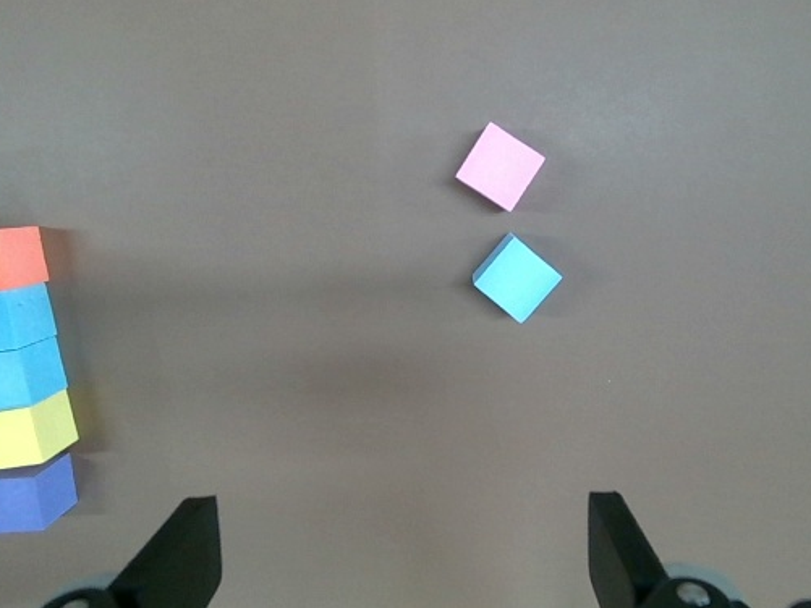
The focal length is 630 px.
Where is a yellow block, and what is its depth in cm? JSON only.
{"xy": [29, 435], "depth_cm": 62.7}
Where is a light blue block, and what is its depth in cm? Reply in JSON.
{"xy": [26, 375], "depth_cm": 62.1}
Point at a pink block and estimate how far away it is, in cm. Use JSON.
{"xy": [501, 165], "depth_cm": 58.1}
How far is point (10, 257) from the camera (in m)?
0.618
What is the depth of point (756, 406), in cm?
66.2
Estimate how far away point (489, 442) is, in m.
0.679
